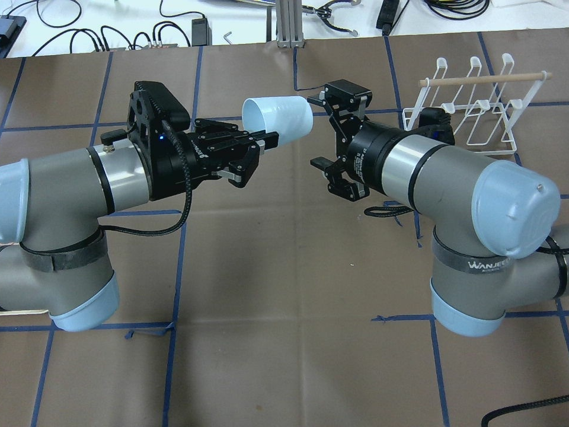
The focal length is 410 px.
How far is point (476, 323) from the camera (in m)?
0.43
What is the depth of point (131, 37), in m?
1.21
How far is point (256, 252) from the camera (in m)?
0.84
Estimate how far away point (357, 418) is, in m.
0.71
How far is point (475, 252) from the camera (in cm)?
37.8
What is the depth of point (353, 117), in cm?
49.3
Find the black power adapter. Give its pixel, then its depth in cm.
(201, 32), 120.2 cm
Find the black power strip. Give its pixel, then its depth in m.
(387, 12), 1.198 m
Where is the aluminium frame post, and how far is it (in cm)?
(288, 26), 100.6 cm
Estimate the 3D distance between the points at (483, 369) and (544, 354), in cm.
11.4
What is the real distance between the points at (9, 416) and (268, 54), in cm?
95.1
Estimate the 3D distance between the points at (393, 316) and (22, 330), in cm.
71.6
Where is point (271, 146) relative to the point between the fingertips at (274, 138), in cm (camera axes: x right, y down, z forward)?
-0.4, 1.3, -1.2
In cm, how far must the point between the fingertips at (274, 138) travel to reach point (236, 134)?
5.6
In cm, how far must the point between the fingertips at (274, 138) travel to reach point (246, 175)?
9.0
